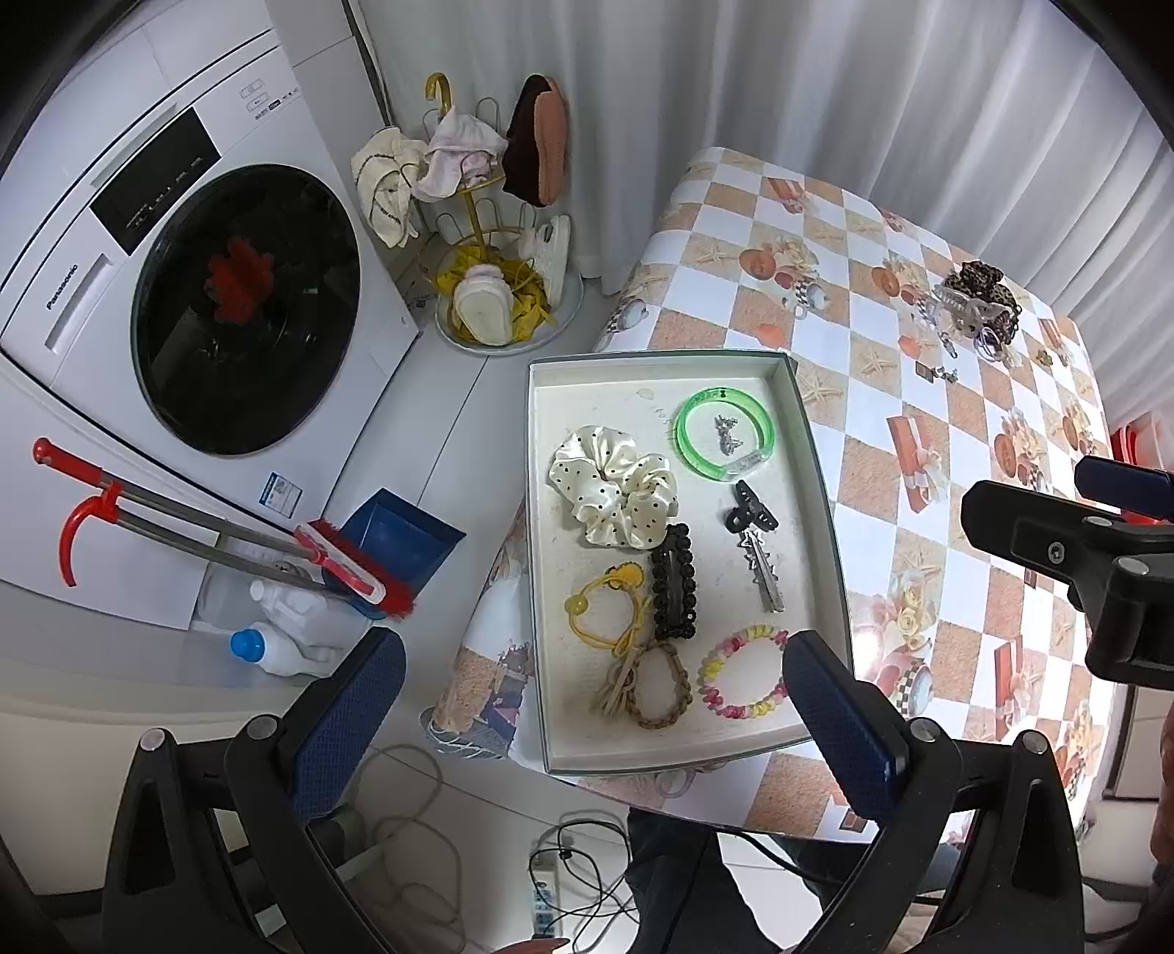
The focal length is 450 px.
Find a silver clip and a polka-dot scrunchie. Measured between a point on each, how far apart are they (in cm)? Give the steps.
Silver clip: pixel (760, 566), depth ~ 30.7 cm
Polka-dot scrunchie: pixel (613, 489), depth ~ 29.2 cm
Difference in the image plane ~ 12.0 cm
Depth difference = 30.7 - 29.2 = 1.5 cm
Straight-line distance = sqrt(difference in the image plane**2 + depth difference**2) = sqrt(12.0**2 + 1.5**2) = 12.1 cm
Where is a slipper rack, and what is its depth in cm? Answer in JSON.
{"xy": [471, 205], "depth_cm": 79.5}
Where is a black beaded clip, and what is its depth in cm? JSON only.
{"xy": [673, 584], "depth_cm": 29.9}
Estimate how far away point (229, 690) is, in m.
0.493
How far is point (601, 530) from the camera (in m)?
0.300
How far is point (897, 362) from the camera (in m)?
0.377
